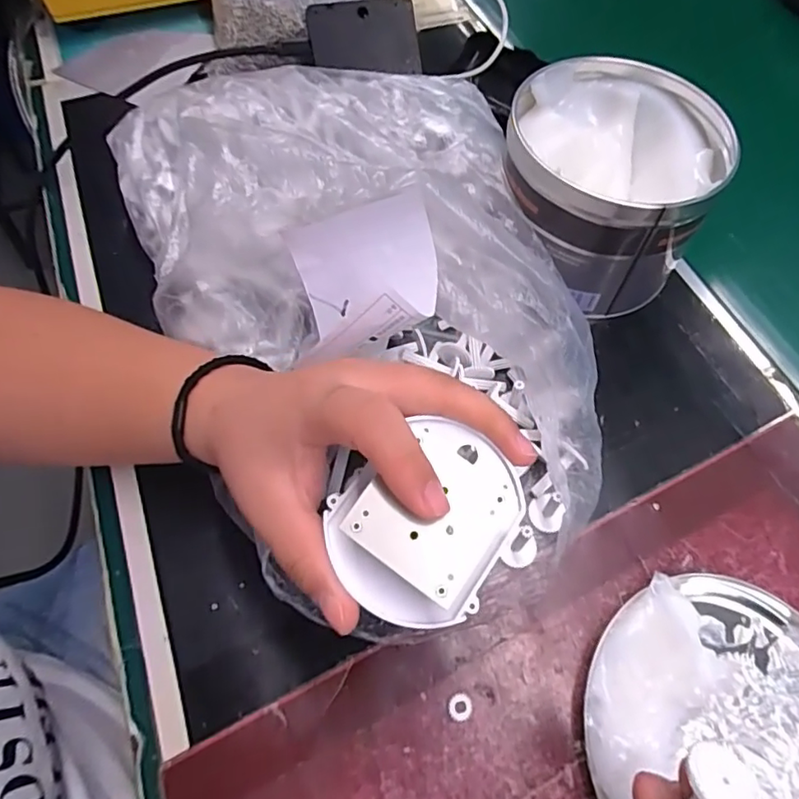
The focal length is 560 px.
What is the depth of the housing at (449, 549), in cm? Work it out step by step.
Endpoints: (499, 450), (356, 602)
Real span ≈ 7.2 cm
Span in the image = √((499 - 356)² + (602 - 450)²) = 209 px
Distance = focal length · real span / span in the image = 560 · 7.2 / 209 = 19.3 cm
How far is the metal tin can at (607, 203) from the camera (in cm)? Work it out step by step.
Endpoints: (612, 56), (612, 318)
Real span ≈ 16.7 cm
Span in the image = 318 - 56 = 262 px
Distance = focal length · real span / span in the image = 560 · 16.7 / 262 = 35.7 cm
